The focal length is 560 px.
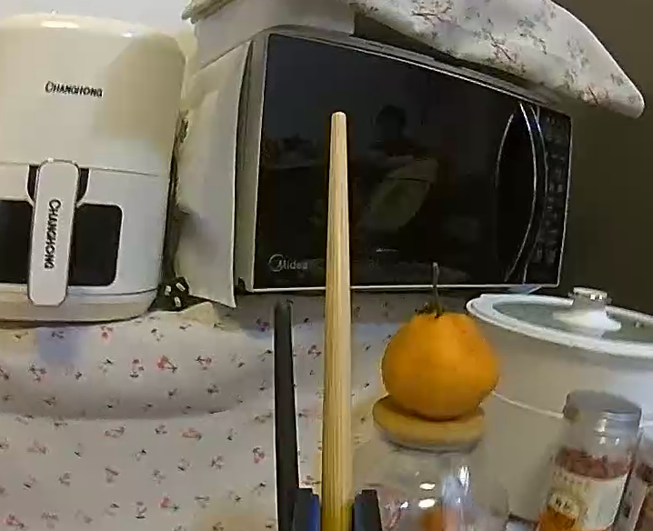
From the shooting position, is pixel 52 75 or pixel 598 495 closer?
pixel 598 495

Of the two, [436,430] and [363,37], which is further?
[363,37]

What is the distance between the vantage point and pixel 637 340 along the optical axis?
17.41 inches

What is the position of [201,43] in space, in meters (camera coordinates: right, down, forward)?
(-0.158, -0.291, 0.671)

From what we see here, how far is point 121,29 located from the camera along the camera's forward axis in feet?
1.542

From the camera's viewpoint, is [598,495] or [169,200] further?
[169,200]

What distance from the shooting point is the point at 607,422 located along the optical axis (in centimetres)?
32.9

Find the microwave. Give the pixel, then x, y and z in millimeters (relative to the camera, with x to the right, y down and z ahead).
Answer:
(405,167), at (79, -102, 567)

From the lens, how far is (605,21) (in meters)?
0.818

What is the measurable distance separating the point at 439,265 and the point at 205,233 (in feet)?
0.829

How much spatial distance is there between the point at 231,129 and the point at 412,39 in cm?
21.0

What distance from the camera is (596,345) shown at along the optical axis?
38.8 cm

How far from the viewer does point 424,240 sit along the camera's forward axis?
59.3 centimetres

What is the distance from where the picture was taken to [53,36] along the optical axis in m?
0.436

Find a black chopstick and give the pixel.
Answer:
(284, 413)

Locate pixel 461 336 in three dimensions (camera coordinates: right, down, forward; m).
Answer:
(0.087, 0.045, 0.353)

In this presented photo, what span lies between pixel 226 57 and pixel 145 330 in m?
0.281

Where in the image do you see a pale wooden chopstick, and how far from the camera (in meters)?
[336, 413], 0.127 meters

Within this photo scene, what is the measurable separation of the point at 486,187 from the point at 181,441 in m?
0.434

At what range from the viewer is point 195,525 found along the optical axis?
50.5 centimetres
